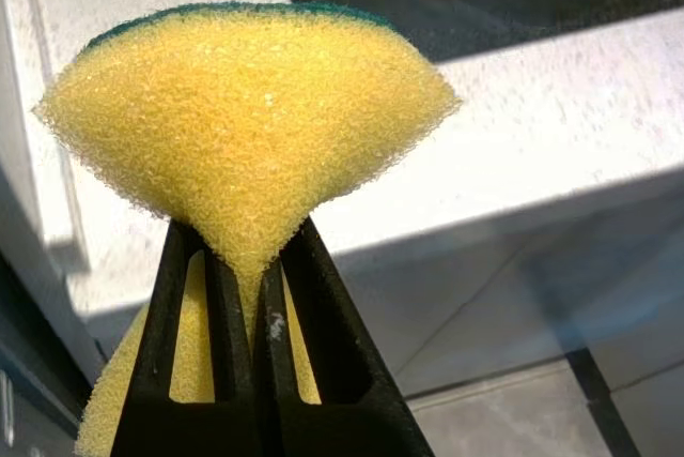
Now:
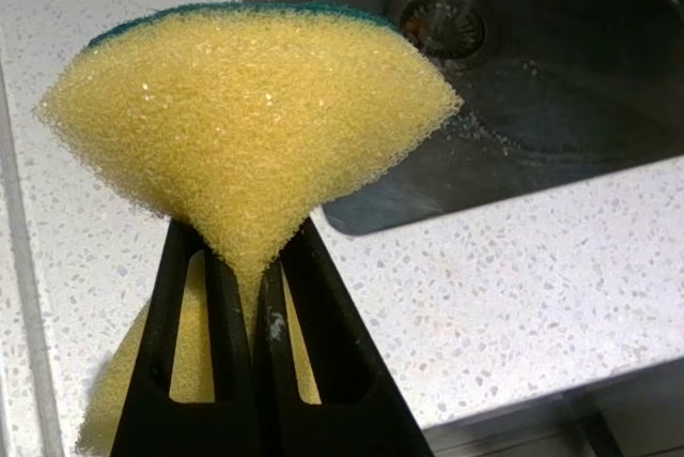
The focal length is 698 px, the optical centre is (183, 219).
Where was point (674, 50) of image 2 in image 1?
out of view
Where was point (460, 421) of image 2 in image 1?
[436, 229]
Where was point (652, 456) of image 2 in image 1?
[635, 385]
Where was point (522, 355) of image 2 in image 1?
[492, 177]
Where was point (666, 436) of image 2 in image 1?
[645, 362]
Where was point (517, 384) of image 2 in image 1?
[488, 200]
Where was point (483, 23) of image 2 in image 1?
out of view
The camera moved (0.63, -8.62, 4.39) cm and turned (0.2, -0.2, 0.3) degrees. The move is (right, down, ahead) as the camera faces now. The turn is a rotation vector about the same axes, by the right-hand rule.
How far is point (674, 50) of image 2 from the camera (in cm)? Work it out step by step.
Match in image 1: out of view, so can't triangulate
Depth by eye ≈ 66.9 cm
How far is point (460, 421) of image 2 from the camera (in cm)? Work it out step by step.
Match in image 1: (436, 229)
Lens distortion: small
With the camera's turn undone = (436, 229) rotated by (-0.2, 0.2, -0.3) degrees = (439, 230)
Parallax in y = 230 − 421 = -191 px
Pixels from centre = 230 − 219 = 11 px
Depth = (focal length × move down − pixels from centre × move ahead) ÷ parallax = (698 × (-8.62) − 11 × 4.39) ÷ (-191) = (-6016.76 − 48.29) ÷ (-191) = -6065.05 ÷ (-191) = 31.8 cm
